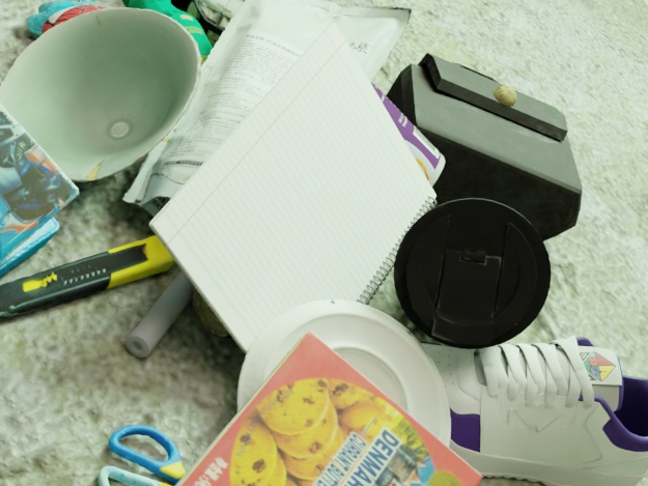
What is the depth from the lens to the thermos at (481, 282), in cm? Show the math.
Edge pixels: (393, 272), (550, 272)
Physical size across the line of sight ≈ 12.4 cm
Size in the image = 550 - 393 = 157 px
Focal length ≈ 950 px
Distance = focal length * physical size / size in the image = 950 * 12.4 / 157 = 75.0 cm
